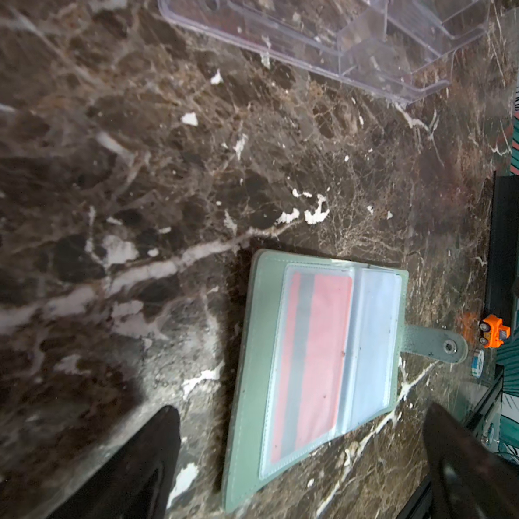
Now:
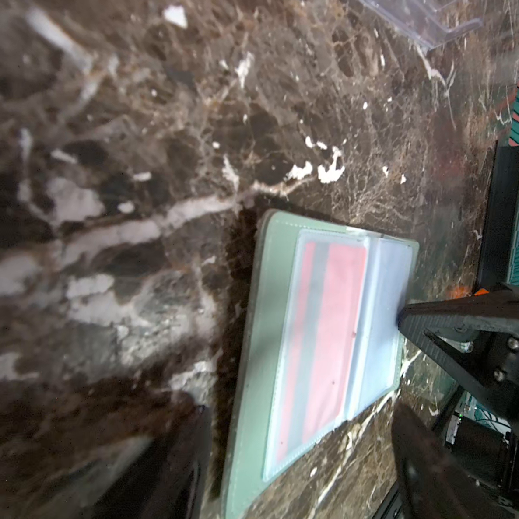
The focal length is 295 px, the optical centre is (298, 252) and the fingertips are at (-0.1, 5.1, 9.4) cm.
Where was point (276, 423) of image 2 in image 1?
[270, 428]
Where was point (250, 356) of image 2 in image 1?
[245, 368]
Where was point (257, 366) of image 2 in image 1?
[251, 376]
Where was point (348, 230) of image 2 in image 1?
[333, 262]
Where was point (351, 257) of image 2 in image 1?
[336, 285]
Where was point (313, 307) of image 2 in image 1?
[302, 328]
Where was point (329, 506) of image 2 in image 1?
out of view
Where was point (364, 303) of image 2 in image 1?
[352, 326]
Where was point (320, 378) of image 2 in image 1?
[310, 391]
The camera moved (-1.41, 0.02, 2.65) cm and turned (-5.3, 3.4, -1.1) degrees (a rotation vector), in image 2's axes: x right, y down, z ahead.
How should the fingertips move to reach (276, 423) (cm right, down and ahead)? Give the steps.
Same point in image 1: (270, 428)
Lens distortion: small
Corrected for the turn = (270, 428) rotated by (5.3, -3.4, 1.1) degrees = (251, 393)
Shift in y = 393 − 423 = -30 px
Pixels from centre = 393 − 252 = 141 px
Depth = (focal length × move down − pixels from centre × move ahead) / shift = (295 × 0.02 − 141 × 2.65) / (-30) = (5.9 − 373.65) / (-30) = -367.75 / (-30) = 12.3 cm
Right of the camera ≈ -0.9 cm
Down from the camera ≈ 6.7 cm
From the fingertips = (right, down, depth) − fingertips = (-0.9, 6.7, 12.3) − (-0.1, 5.1, 9.4) = (-0.8, 1.6, 2.9) cm
Between the fingers? no
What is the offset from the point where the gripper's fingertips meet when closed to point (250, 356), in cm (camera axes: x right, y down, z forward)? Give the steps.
Same point in image 1: (245, 368)
Lens distortion: small
Corrected for the turn = (245, 368) rotated by (5.3, -3.4, 1.1) degrees = (227, 338)
Shift in x = 227 − 250 = -23 px
Pixels from centre = 227 − 298 = -71 px
Depth = (focal length × move right − pixels from centre × move ahead) / shift = (295 × (-1.41) − (-71) × 2.65) / (-23) = (-415.95 − (-188.15)) / (-23) = -227.8 / (-23) = 9.9 cm
Right of the camera ≈ -1.6 cm
Down from the camera ≈ 3.3 cm
From the fingertips = (right, down, depth) − fingertips = (-1.6, 3.3, 9.9) − (-0.1, 5.1, 9.4) = (-1.5, -1.8, 0.5) cm
Between the fingers? maybe
